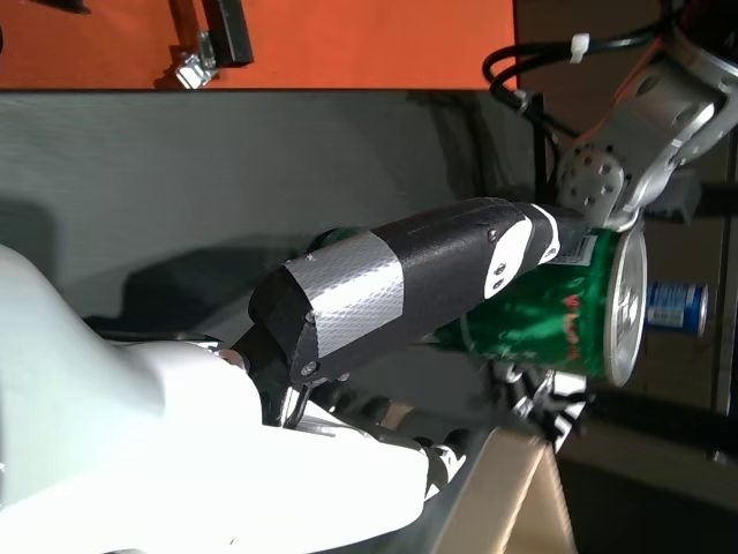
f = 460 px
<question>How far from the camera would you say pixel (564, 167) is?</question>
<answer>It's roughly 25.8cm from the lens.</answer>
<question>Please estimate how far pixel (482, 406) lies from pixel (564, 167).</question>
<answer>It comes to 18.2cm.</answer>
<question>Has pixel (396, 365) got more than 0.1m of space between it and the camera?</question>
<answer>yep</answer>
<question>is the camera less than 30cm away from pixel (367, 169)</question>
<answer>yep</answer>
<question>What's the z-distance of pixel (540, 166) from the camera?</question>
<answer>Its depth is about 36.4cm.</answer>
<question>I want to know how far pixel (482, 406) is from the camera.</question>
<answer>Pixel (482, 406) sits about 34.2cm away.</answer>
